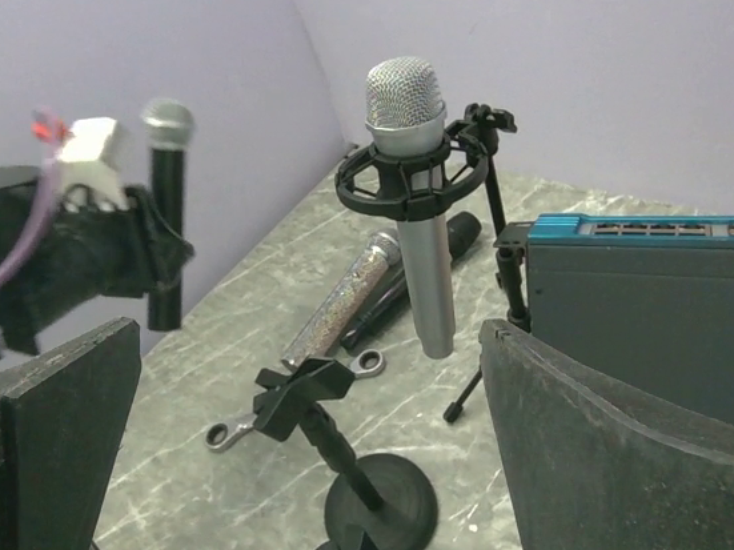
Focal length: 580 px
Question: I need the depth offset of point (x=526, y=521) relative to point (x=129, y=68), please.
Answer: about -60.8 cm

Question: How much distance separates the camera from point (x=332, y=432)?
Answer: about 45.1 cm

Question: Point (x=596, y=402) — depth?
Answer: about 9.1 cm

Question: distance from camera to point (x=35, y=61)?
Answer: about 64.0 cm

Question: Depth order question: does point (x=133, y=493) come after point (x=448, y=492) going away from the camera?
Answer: yes

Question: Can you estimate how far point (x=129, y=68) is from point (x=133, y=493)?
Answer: about 53.0 cm

